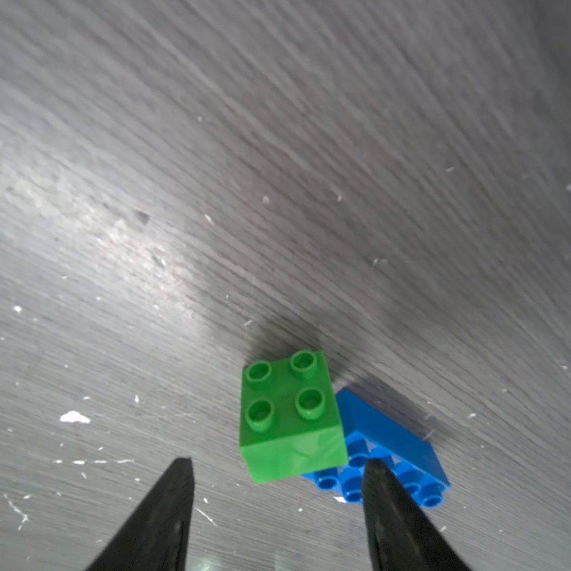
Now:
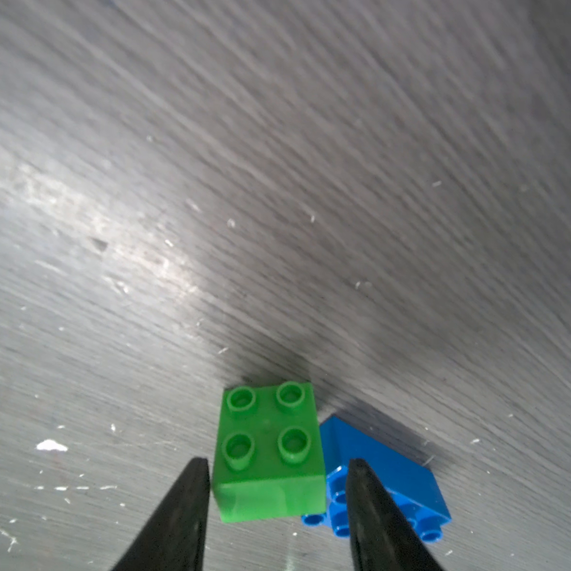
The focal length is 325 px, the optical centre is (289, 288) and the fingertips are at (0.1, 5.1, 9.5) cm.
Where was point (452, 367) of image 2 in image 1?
[454, 342]
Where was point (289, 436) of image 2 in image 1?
[305, 397]
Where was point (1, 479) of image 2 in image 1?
[20, 452]
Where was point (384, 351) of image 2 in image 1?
[395, 326]
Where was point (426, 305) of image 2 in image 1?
[434, 282]
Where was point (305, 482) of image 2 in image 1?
[322, 435]
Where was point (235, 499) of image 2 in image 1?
[256, 461]
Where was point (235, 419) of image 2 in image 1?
[254, 388]
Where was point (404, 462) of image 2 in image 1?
[407, 436]
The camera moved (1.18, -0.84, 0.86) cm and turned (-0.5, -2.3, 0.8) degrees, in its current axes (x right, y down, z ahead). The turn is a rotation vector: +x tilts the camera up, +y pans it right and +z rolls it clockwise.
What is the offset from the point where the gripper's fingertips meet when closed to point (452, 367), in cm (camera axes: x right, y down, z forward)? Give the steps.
Match in image 1: (454, 342)
Lens distortion: small
Without the rotation = (454, 342) rotated by (0.5, 2.3, -0.8) degrees = (471, 338)
Parallax in y = 338 − 367 = -29 px
Pixels from centre = 338 − 288 = 50 px
Depth = (focal length × move down − pixels from centre × move ahead) ÷ parallax = (325 × (-0.84) − 50 × 0.86) ÷ (-29) = (-273 − 43) ÷ (-29) = -316 ÷ (-29) = 10.9 cm
Right of the camera ≈ 5.5 cm
Down from the camera ≈ 2.5 cm
From the fingertips = (right, down, depth) − fingertips = (5.5, 2.5, 10.9) − (0.1, 5.1, 9.5) = (5.4, -2.6, 1.4) cm
Is that point where the fingertips would close? no
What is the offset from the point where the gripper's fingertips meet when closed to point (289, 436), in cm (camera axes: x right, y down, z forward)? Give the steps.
Match in image 1: (305, 397)
Lens distortion: small
Without the rotation = (305, 397) rotated by (0.5, 2.3, -0.8) degrees = (320, 394)
Parallax in y = 394 − 436 = -42 px
Pixels from centre = 394 − 288 = 106 px
Depth = (focal length × move down − pixels from centre × move ahead) ÷ parallax = (325 × (-0.84) − 106 × 0.86) ÷ (-42) = (-273 − 91.16) ÷ (-42) = -364.16 ÷ (-42) = 8.7 cm
Right of the camera ≈ 0.0 cm
Down from the camera ≈ 3.7 cm
From the fingertips = (right, down, depth) − fingertips = (0.0, 3.7, 8.7) − (0.1, 5.1, 9.5) = (-0.1, -1.4, -0.8) cm
Is that point where the fingertips would close? maybe
